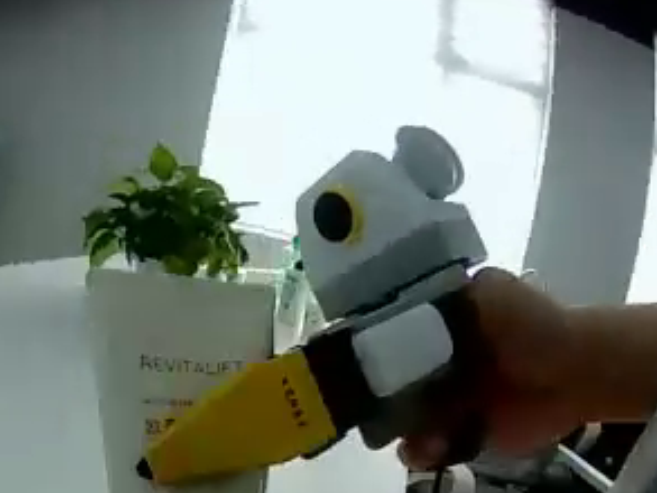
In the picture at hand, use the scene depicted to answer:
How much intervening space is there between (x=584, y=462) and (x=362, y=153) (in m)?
1.263

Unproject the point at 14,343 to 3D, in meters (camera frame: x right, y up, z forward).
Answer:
(-0.509, -0.144, 0.639)

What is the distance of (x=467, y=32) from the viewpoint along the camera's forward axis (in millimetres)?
2340

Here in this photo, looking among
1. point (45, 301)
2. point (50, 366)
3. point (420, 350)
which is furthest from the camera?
point (45, 301)

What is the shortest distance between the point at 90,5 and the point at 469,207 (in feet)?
8.407

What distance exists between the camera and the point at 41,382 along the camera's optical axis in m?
0.548

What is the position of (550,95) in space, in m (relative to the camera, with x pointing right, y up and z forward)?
(1.229, 0.857, 2.280)

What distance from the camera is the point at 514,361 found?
0.599 ft

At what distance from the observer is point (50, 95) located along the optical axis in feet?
8.477

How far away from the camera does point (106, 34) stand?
253.9 cm

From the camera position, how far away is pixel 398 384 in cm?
12.7

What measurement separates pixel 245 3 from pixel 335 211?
2699 mm

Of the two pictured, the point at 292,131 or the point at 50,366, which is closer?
the point at 50,366

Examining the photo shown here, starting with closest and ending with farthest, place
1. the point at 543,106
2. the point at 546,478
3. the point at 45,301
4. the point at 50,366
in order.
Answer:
the point at 50,366 → the point at 45,301 → the point at 546,478 → the point at 543,106

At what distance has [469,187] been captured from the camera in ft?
7.731

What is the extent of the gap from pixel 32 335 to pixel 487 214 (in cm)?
214.8

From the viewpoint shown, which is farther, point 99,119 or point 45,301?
point 99,119

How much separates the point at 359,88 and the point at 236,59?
686mm

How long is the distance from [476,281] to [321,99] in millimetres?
2383

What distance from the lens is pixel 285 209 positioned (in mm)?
2460

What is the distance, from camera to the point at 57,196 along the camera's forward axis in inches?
101.95

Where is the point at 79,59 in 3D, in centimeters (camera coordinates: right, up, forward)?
(-144.7, 128.0, 256.1)

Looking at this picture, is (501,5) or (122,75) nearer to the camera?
(501,5)
